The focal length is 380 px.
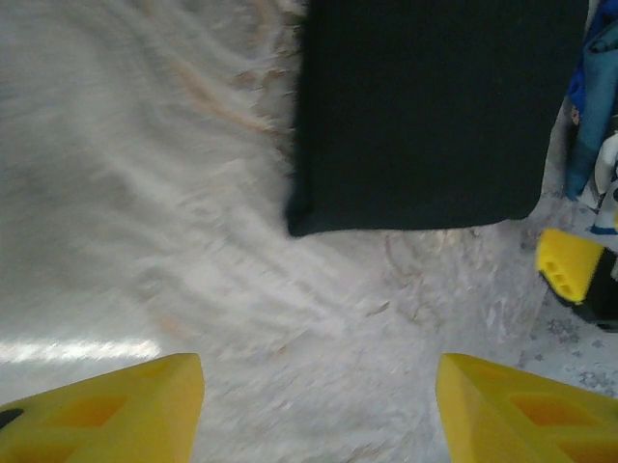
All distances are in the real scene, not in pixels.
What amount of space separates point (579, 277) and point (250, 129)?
0.315 m

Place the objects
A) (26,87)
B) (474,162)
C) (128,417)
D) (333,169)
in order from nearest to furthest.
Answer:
(128,417), (26,87), (333,169), (474,162)

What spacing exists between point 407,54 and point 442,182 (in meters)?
0.077

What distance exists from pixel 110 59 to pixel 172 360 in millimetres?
79

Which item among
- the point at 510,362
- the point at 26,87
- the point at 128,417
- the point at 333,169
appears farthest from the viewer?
the point at 510,362

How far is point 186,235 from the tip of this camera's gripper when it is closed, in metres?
0.067

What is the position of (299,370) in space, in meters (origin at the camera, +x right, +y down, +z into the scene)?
(-0.007, 0.072, 0.197)

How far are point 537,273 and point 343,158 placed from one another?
451 mm

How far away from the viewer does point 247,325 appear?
0.531ft

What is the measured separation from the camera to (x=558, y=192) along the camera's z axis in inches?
18.15

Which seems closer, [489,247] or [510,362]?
[489,247]

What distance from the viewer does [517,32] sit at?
0.227 m

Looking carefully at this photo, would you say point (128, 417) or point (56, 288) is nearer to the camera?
point (128, 417)

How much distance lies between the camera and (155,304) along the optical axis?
129mm

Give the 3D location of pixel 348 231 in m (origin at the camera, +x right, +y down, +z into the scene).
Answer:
(0.017, -0.001, 0.192)

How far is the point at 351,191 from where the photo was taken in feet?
0.571

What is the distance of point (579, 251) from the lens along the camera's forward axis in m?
0.321

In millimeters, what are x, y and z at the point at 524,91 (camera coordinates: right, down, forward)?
(144, -96, 255)

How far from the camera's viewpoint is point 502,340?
47.8cm

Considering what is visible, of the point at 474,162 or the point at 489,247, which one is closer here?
the point at 474,162

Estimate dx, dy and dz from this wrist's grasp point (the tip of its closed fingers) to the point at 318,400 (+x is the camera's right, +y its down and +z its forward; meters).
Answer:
(0.001, 0.062, 0.124)

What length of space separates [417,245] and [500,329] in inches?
11.16

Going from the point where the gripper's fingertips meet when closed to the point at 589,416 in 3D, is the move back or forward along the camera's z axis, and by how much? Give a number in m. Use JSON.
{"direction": "back", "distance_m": 0.030}

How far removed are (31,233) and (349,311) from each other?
0.155 m

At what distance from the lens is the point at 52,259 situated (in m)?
0.103

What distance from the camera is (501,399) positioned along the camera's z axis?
0.067 meters

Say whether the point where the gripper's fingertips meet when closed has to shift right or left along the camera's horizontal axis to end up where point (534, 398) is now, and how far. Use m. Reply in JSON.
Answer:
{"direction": "right", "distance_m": 0.040}
